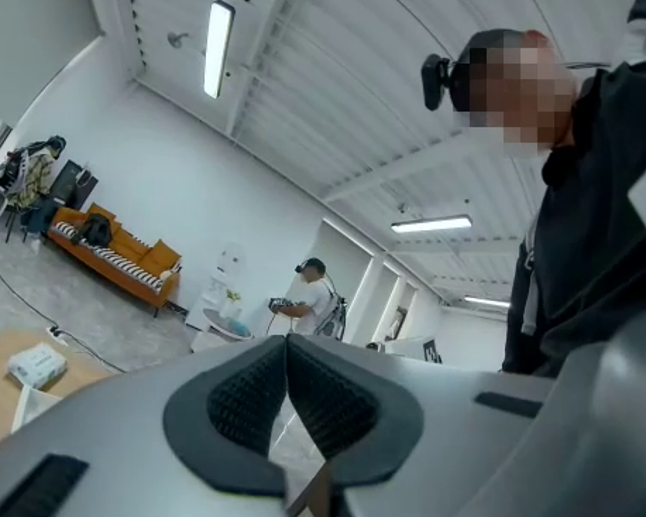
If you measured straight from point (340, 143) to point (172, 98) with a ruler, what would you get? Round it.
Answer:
271 centimeters
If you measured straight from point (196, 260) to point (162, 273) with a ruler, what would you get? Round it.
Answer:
55 centimeters
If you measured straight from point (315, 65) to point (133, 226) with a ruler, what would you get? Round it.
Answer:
304 centimeters
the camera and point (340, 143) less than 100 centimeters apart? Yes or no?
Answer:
no
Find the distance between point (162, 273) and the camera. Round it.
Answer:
228 centimeters
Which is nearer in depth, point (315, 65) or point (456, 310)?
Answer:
point (315, 65)
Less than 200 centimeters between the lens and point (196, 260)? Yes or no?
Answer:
no
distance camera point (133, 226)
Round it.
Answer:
223 centimeters
